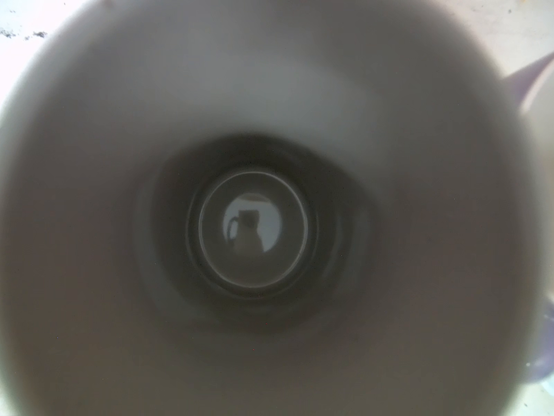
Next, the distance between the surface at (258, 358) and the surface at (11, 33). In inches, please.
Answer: Around 9.0 in.
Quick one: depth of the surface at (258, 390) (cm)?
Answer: The camera is 7.1 cm from the surface at (258, 390).
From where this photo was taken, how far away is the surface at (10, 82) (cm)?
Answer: Depth: 13.8 cm.
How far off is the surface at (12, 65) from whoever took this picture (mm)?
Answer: Looks like 138 mm.
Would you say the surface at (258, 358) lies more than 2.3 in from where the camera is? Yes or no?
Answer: yes
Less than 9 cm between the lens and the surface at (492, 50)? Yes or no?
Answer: no
